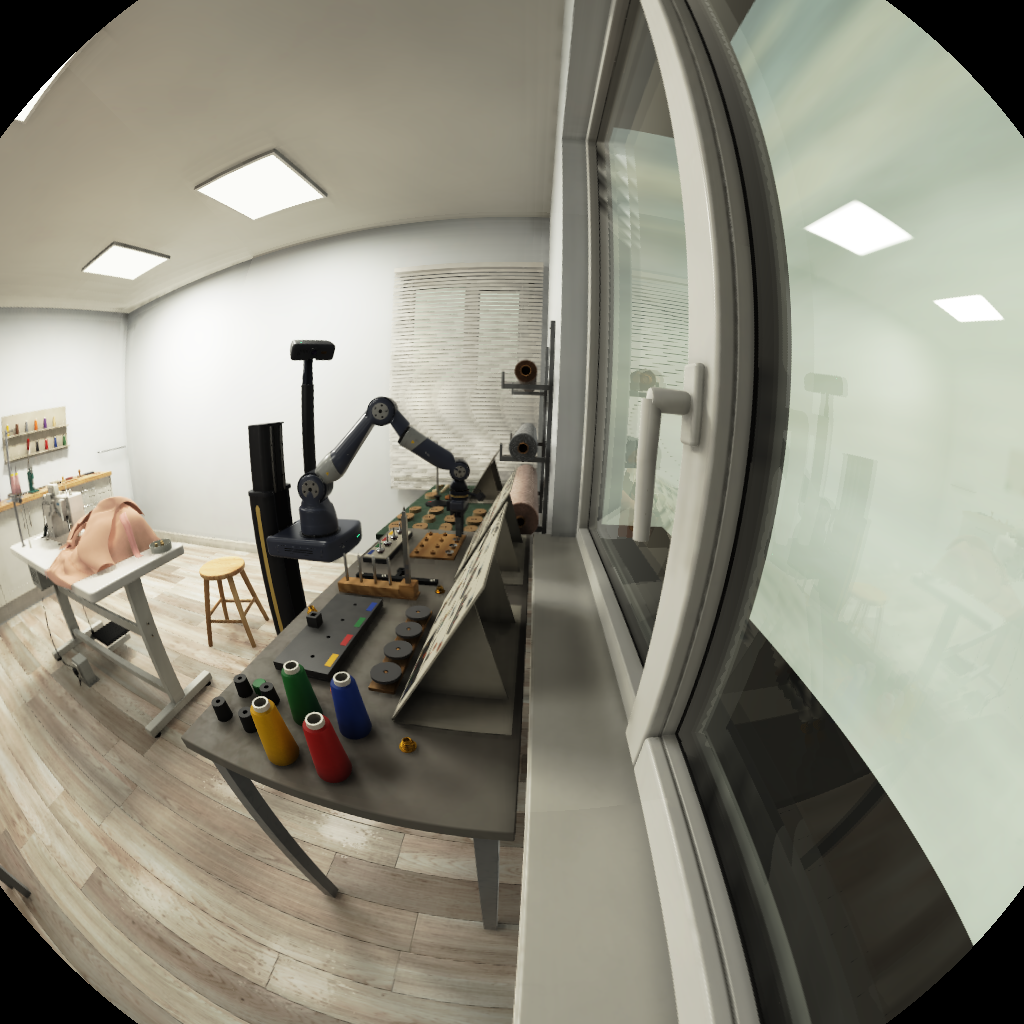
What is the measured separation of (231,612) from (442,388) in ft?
6.959

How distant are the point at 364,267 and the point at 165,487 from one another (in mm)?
3105

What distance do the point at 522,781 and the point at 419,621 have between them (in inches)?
33.15

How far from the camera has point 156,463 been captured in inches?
111.80

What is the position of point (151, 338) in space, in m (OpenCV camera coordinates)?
(-3.849, -1.852, 2.469)

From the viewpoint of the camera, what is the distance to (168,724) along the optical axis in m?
1.034

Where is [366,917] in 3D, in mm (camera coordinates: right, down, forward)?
(-405, 1130, 571)

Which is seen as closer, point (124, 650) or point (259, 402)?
point (124, 650)

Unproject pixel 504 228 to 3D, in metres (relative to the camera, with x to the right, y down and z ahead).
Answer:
(-0.053, -2.015, 2.199)

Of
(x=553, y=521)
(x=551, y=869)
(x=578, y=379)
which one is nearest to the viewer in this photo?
(x=551, y=869)

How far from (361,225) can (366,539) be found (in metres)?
2.476

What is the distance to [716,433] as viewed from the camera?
0.863ft

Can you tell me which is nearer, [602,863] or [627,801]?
[602,863]

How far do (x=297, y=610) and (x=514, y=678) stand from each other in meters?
1.157

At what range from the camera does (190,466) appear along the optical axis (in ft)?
9.256

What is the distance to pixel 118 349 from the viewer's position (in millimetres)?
2389

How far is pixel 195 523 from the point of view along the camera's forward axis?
2.984 metres

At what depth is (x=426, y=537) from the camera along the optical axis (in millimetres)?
1323

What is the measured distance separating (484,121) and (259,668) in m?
2.220

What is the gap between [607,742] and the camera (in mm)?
451

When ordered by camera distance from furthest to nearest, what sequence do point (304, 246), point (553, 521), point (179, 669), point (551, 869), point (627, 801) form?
point (304, 246)
point (179, 669)
point (553, 521)
point (627, 801)
point (551, 869)

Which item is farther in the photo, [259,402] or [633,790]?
[259,402]

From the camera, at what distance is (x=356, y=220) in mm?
2045
